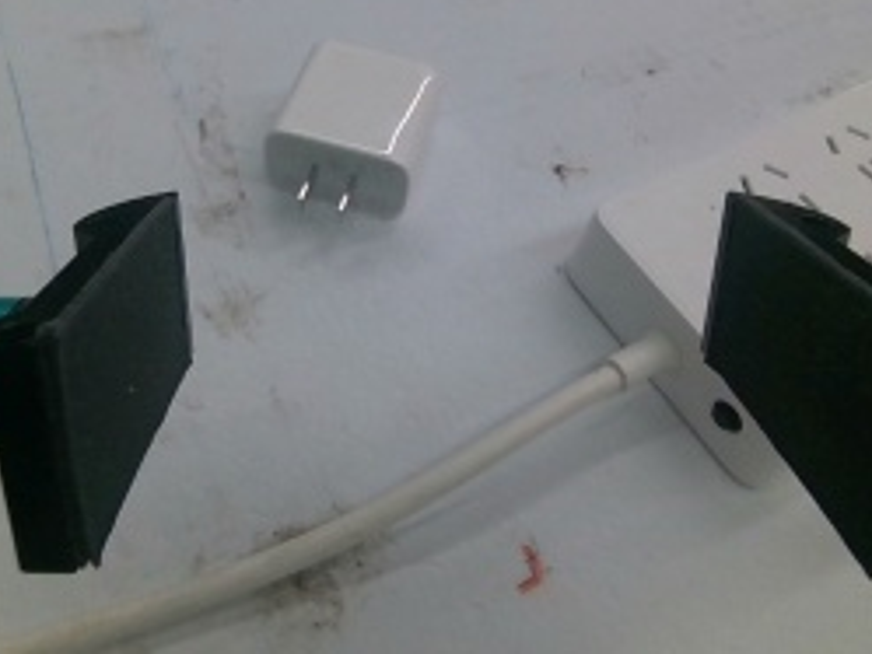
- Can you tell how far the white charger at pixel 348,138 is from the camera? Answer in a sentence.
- Along the camera's viewing axis, the white charger at pixel 348,138 is 23.2 centimetres out.
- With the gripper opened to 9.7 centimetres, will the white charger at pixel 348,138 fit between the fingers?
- yes
